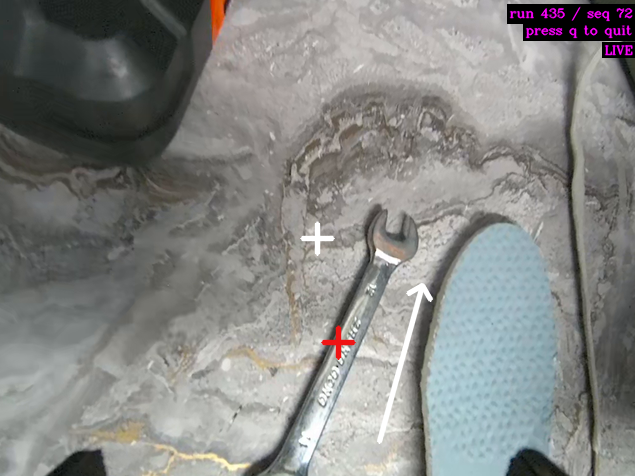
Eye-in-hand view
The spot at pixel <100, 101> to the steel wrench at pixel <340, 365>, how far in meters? 0.14
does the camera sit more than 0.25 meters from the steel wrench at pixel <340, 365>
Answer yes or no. No.
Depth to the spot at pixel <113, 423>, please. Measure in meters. 0.16
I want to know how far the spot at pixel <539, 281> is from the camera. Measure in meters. 0.24
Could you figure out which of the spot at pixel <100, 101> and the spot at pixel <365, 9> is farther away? spot at pixel <365, 9>
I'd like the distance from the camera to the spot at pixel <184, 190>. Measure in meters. 0.18
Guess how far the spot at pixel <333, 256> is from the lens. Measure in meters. 0.20
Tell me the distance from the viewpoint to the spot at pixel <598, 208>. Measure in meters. 0.27
